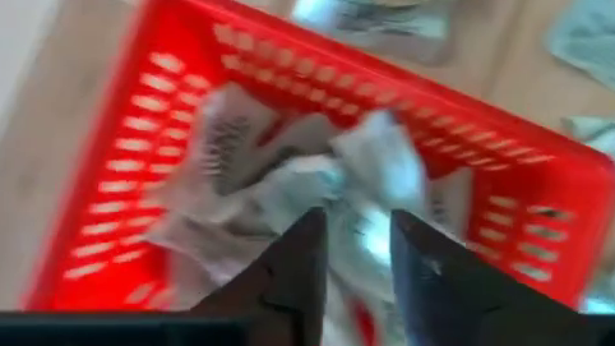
Input: Quick one: lateral offset from the jaws to the red bin at pixel (144, 118)?
(1) left by 6.6 cm
(2) right by 6.6 cm
Output: 1
Input: Depth to the red bin at pixel (144, 118), please.
(1) 23.3 cm
(2) 42.8 cm
(3) 78.6 cm
(4) 12.7 cm
Output: 4
